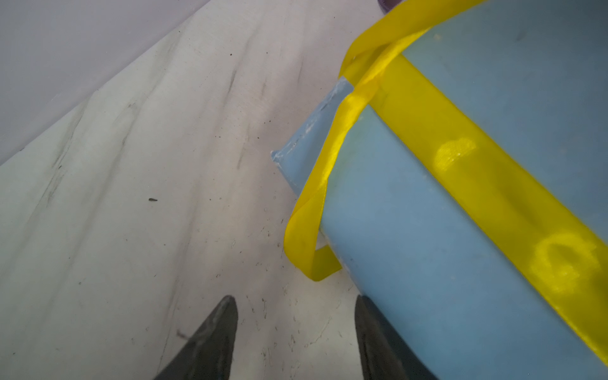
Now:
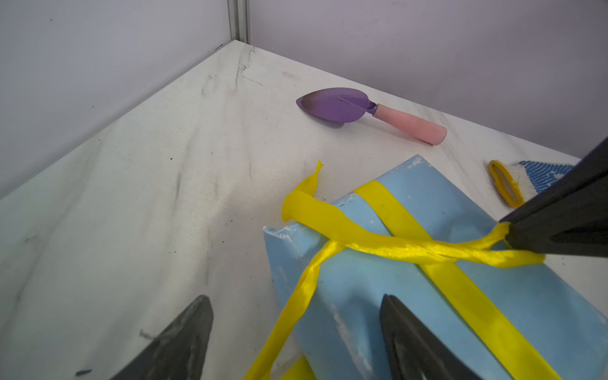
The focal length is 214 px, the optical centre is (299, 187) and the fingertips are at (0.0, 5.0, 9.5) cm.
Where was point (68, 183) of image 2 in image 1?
[156, 67]
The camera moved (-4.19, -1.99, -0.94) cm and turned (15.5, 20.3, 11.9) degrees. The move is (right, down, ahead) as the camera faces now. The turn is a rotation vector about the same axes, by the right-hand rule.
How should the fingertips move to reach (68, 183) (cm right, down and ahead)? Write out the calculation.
In image 1: (156, 67)
Lens distortion: small
With the camera's turn undone = (156, 67) rotated by (-15.5, -20.3, -11.9) degrees = (8, 151)
Parallax in x = 8 − 68 = -60 px
Pixels from centre = 8 − 299 = -291 px
Depth = (focal length × move right − pixels from centre × move ahead) / parallax = (214 × (-4.19) − (-291) × (-0.94)) / (-60) = (-896.66 − 273.54) / (-60) = -1170.2 / (-60) = 19.5 cm
Right of the camera = (x − centre x) × depth / focal length = (68 − 299) × 19.5 / 214 = -21.0 cm
Down from the camera = (y − centre y) × depth / focal length = (183 − 187) × 19.5 / 214 = -0.4 cm
From the fingertips = (right, down, depth) − fingertips = (-21.0, -0.4, 19.5) − (0.0, 5.0, 9.5) = (-21.0, -5.4, 10.0) cm
Would the fingertips close on that exact spot? no
